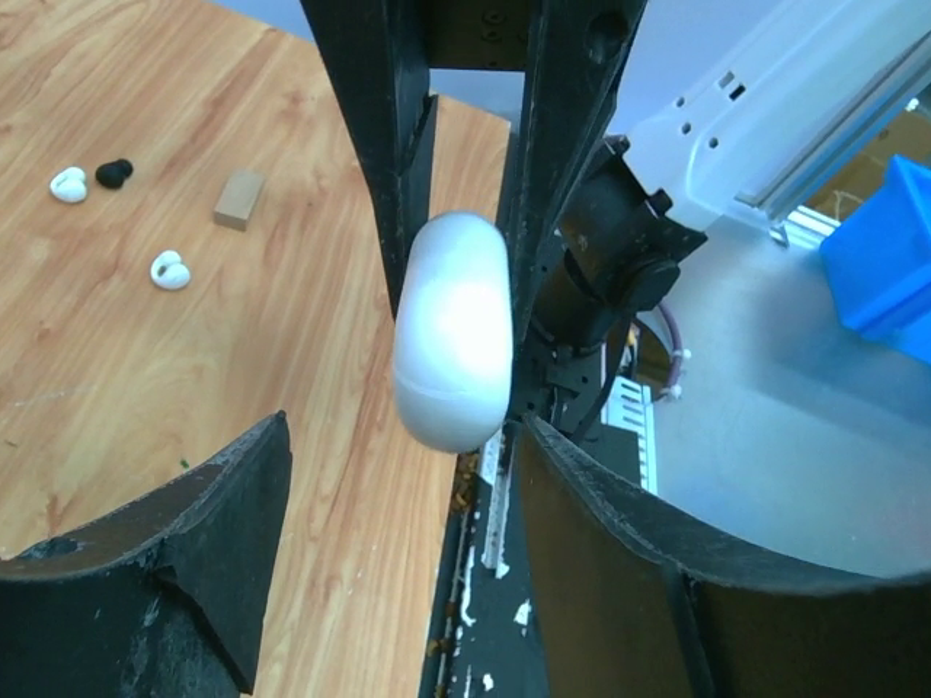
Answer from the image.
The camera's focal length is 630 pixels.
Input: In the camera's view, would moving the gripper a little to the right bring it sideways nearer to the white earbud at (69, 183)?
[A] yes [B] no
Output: [B]
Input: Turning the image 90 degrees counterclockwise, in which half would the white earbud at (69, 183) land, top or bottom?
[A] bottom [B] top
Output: [A]
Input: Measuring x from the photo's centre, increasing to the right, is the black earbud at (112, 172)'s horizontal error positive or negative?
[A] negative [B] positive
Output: [A]
